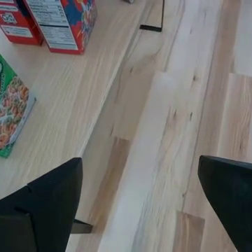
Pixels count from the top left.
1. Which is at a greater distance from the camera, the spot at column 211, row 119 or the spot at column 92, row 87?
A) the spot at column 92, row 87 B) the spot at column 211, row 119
B)
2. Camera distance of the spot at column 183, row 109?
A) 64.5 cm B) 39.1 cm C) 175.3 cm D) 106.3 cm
B)
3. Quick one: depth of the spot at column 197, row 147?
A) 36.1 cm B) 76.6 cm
A)
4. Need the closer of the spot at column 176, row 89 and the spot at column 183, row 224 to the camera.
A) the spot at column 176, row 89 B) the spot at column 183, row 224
B)
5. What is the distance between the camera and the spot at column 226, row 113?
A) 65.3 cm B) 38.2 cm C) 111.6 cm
B)
